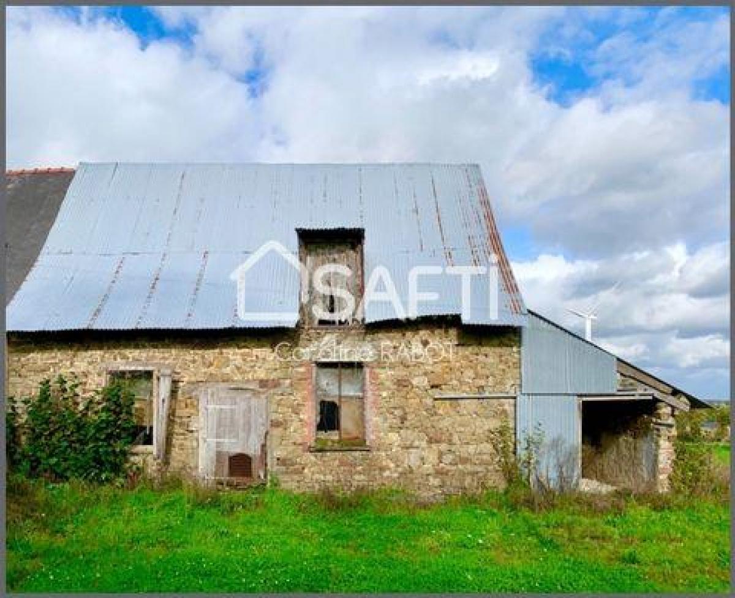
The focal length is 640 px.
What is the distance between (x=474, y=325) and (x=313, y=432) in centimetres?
347

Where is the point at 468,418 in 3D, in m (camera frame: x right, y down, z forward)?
(1.82, 2.14, 11.44)

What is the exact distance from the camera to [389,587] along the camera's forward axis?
6.80 m

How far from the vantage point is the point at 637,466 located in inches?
472

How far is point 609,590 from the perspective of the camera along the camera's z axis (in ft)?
22.5

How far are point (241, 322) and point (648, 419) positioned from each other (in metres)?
7.81

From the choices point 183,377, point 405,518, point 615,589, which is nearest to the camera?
point 615,589

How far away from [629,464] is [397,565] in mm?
6557

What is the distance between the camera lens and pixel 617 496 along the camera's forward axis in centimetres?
1062

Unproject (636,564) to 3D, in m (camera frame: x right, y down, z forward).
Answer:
(3.24, 3.21, 7.71)

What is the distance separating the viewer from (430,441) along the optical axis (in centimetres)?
1136

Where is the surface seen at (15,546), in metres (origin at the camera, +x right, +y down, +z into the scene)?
(-4.33, 3.05, 7.85)

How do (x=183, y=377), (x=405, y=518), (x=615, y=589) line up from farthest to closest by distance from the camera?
(x=183, y=377), (x=405, y=518), (x=615, y=589)

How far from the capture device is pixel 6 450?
11.0 metres

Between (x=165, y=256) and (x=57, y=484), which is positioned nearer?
(x=57, y=484)

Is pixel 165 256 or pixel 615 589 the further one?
pixel 165 256

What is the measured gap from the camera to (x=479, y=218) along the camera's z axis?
1337 centimetres

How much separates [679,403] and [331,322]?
6516mm

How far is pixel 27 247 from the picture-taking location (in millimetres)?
13266

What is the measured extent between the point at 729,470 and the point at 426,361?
596 centimetres

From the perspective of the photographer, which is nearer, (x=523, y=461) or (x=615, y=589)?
(x=615, y=589)

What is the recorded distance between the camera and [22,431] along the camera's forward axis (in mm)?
11266

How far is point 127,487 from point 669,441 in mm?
9557
